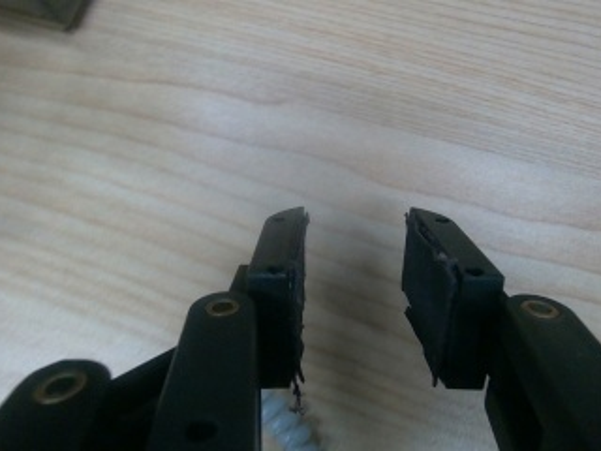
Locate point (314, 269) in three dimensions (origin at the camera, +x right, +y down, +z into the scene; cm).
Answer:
(0.4, 1.3, 12.3)

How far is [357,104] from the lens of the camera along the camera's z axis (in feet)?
0.44

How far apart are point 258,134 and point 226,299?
0.245ft

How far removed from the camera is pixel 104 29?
14.5 cm

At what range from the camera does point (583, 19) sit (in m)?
0.14

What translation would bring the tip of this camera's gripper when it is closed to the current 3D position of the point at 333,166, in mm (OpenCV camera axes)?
(-2, -25, 18)

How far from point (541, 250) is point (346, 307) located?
62 millimetres

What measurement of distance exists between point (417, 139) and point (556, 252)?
0.180 ft

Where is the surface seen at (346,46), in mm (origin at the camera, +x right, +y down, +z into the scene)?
(16, -62, 140)

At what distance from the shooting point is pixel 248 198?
12.9 cm

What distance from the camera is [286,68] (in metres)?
0.14

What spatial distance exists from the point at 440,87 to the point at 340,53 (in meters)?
0.04

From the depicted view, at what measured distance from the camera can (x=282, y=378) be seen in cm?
7.8

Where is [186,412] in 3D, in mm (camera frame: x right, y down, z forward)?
(-14, 23, 50)

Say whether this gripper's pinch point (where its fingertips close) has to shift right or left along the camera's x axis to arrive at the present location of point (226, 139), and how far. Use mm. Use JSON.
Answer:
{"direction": "left", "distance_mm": 37}

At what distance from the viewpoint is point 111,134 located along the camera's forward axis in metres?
0.14

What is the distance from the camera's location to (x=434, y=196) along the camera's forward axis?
12.7 cm

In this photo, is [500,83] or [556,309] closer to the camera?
[556,309]

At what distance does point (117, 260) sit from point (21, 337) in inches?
1.36

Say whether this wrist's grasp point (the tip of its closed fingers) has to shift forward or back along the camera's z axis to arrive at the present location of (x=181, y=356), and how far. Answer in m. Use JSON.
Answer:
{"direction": "back", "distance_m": 0.052}

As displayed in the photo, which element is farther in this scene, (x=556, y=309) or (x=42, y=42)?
(x=42, y=42)

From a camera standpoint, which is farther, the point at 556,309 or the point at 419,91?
the point at 419,91

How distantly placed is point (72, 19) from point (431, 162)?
132 mm

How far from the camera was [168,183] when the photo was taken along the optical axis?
13.1cm

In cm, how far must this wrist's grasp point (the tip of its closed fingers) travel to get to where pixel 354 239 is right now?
1.3

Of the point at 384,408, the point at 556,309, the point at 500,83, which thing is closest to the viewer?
the point at 556,309

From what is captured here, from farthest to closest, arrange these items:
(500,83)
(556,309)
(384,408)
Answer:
(500,83)
(384,408)
(556,309)
